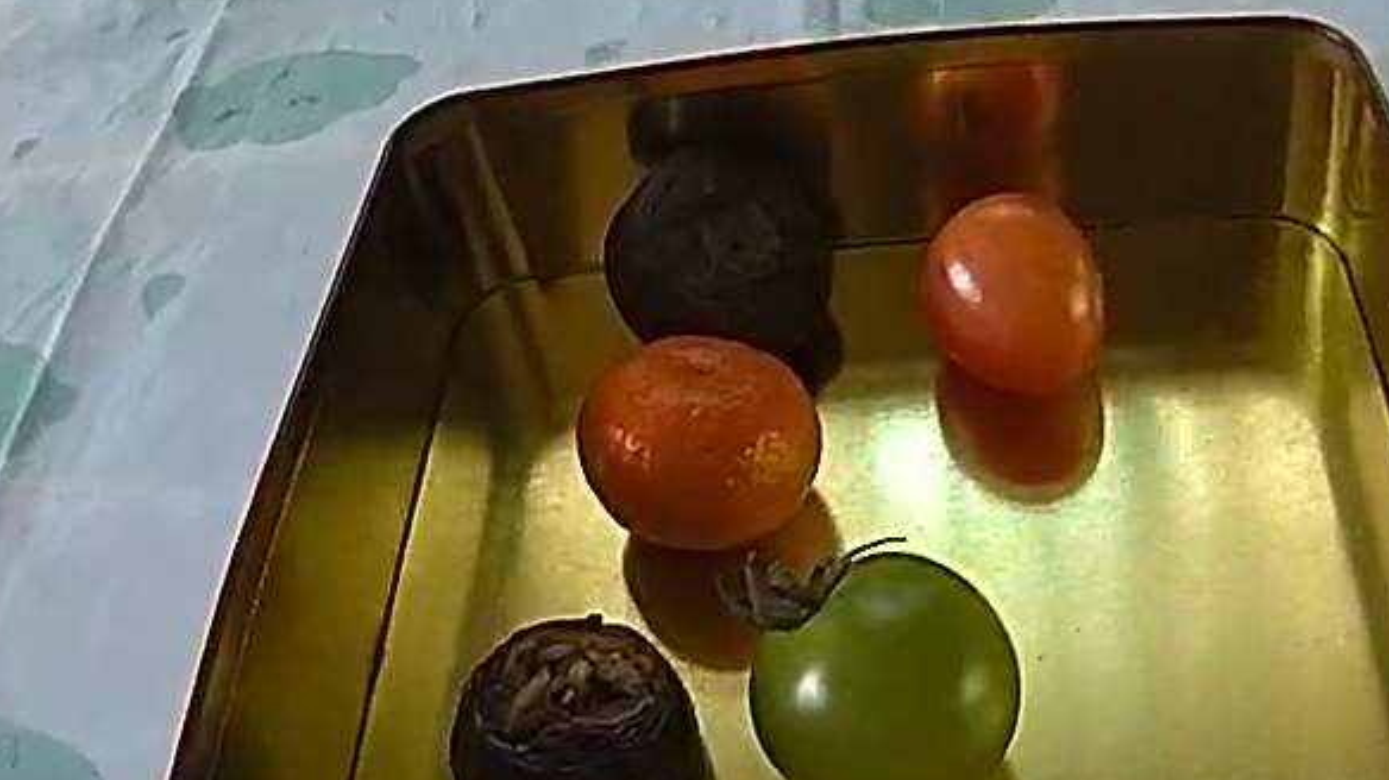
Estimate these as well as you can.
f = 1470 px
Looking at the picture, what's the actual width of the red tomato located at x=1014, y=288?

About 3.0cm

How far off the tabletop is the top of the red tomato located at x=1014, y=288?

About 3.0cm

